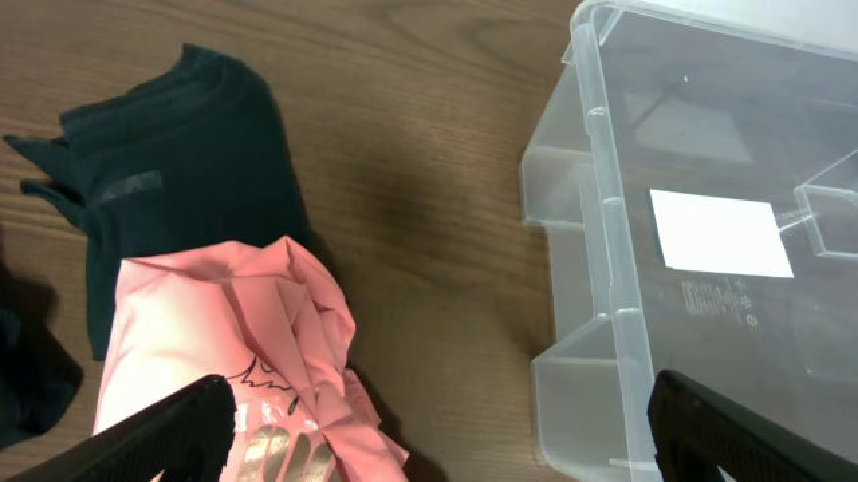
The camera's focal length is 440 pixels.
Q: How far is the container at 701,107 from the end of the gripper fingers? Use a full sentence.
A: Right now, the container is 0.323 m from the gripper tips.
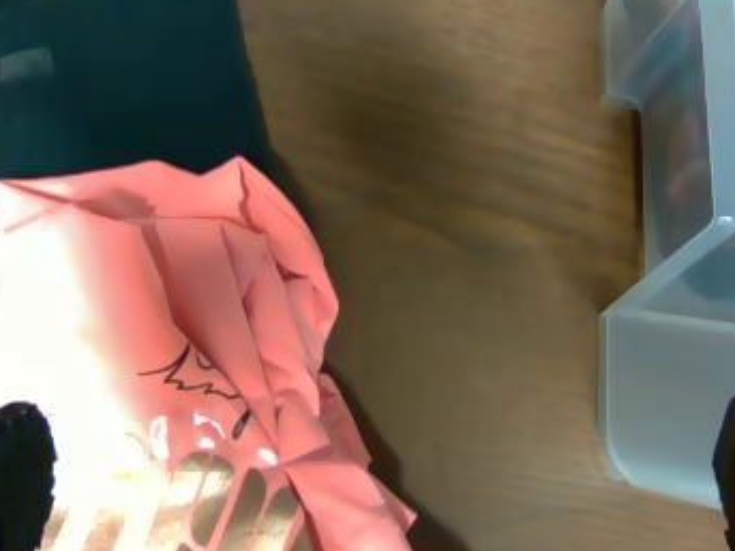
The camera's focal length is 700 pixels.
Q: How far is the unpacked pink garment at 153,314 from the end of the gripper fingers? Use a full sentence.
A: Right now, the unpacked pink garment at 153,314 is 0.130 m from the gripper tips.
